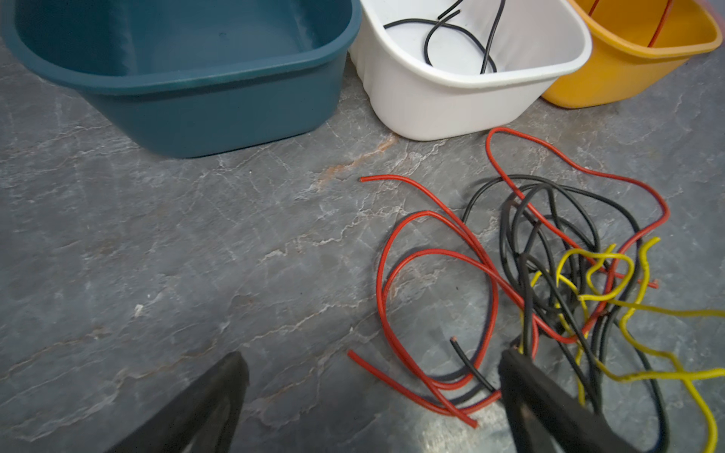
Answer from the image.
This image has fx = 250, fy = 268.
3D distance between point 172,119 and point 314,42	14.0 centimeters
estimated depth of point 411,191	18.7 centimeters
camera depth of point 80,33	15.0 centimeters
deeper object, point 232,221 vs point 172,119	point 232,221
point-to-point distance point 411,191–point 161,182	16.4 centimeters
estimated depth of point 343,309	14.9 centimeters
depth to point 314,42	21.7 centimeters
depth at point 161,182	16.0 centimeters
